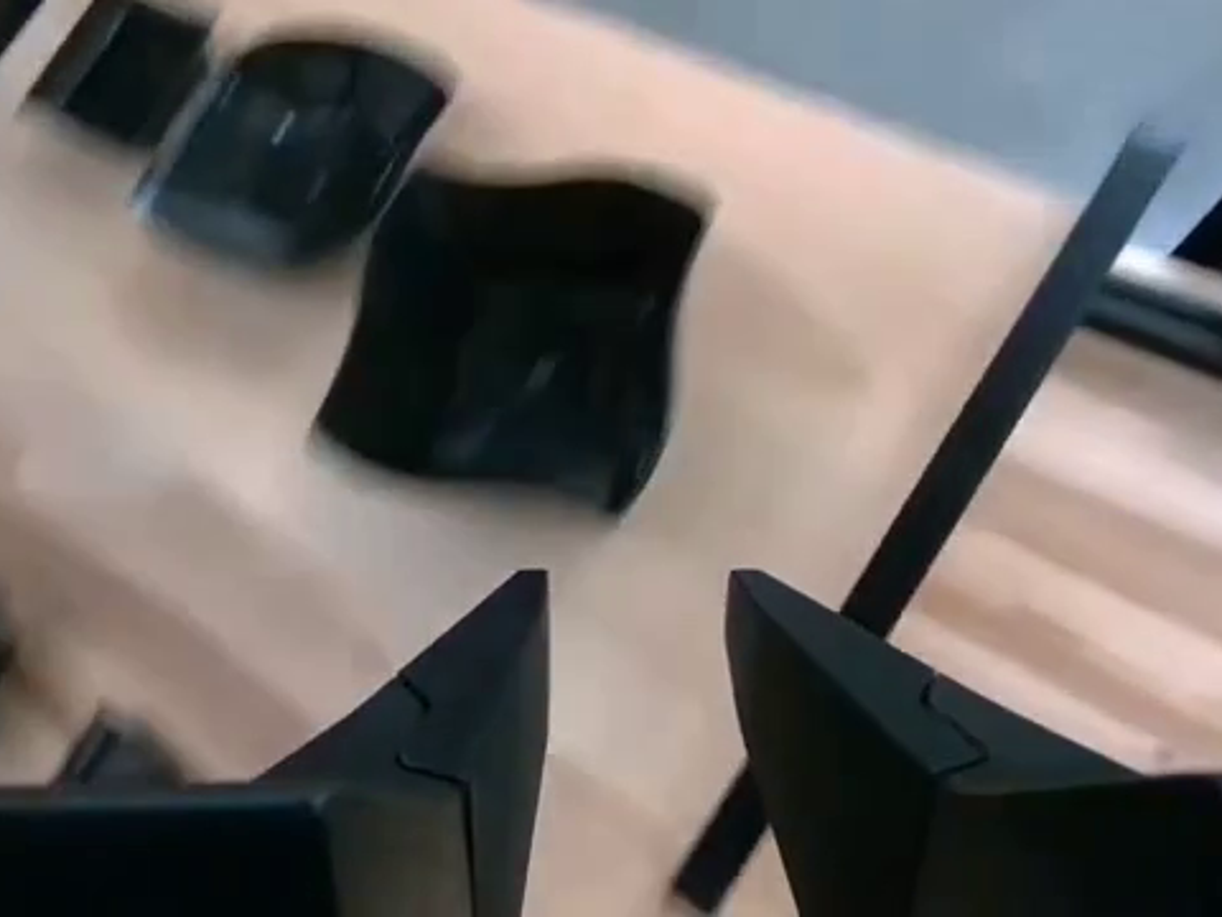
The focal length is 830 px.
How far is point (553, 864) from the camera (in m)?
0.202
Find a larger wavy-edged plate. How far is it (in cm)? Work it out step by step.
Pixel: (515, 345)
Endpoints: (362, 299), (670, 358)
Size in pixels = sqrt((670 - 362)**2 + (358 - 299)**2) = 314 px
Real size ~ 8.2 cm
Distance from the camera = focal length * real size / size in pixels = 830 * 8.2 / 314 = 21.7 cm
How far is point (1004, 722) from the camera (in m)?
0.065
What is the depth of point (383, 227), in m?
0.221
